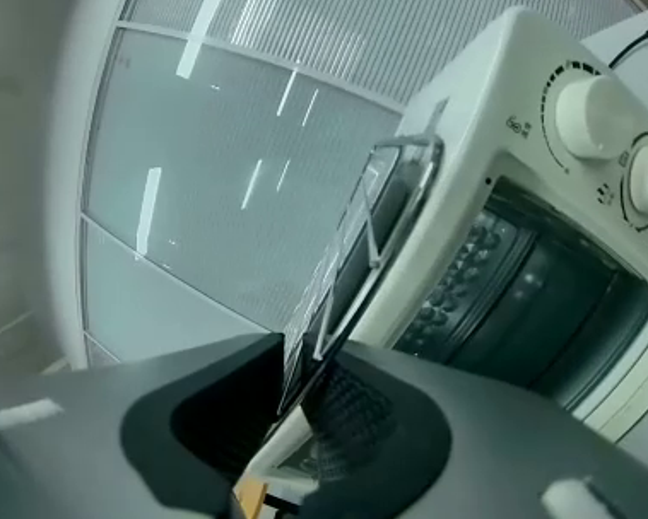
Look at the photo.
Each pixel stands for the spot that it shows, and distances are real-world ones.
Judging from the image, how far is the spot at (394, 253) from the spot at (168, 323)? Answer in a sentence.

It comes to 151.3 centimetres.

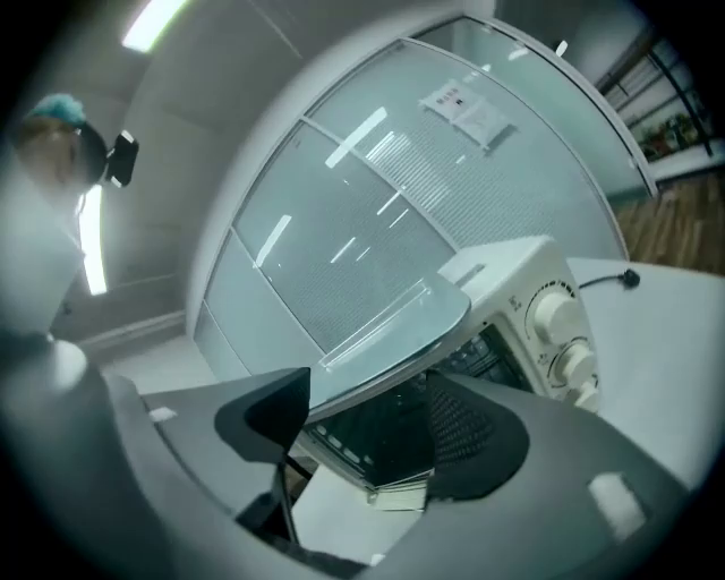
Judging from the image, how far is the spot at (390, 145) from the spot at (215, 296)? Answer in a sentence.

It comes to 205.0 centimetres.

